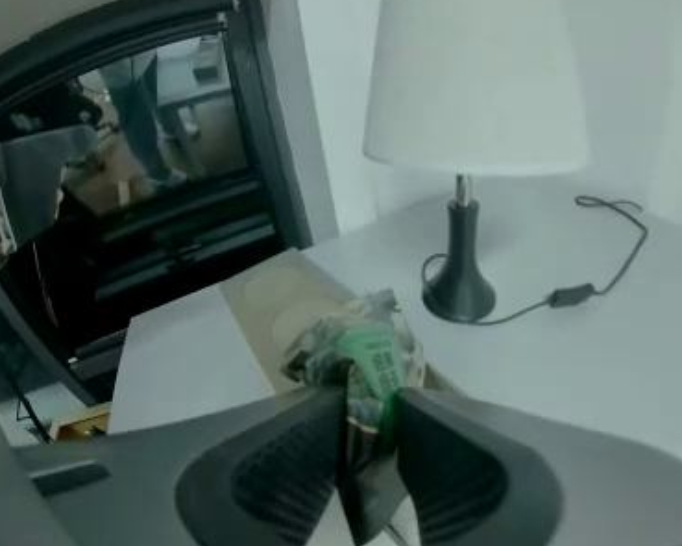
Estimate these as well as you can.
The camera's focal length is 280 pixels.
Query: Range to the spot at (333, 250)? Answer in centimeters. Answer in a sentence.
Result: The spot at (333, 250) appears at a camera distance of 51.3 centimeters.
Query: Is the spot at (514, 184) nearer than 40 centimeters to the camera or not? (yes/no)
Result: no
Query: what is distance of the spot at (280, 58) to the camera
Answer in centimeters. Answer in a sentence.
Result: The range from the camera to the spot at (280, 58) is 50.3 centimeters.
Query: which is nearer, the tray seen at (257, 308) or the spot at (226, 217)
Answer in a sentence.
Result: Comparing the tray seen at (257, 308) with the spot at (226, 217), the nearer to the camera is the tray seen at (257, 308).
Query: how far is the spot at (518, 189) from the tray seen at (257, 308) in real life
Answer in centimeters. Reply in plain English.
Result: Straight-line distance, the tray seen at (257, 308) to the spot at (518, 189): 63.6 centimeters.
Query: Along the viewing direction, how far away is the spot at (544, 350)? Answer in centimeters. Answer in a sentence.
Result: Measured from the camera, the spot at (544, 350) is 25.9 centimeters away.
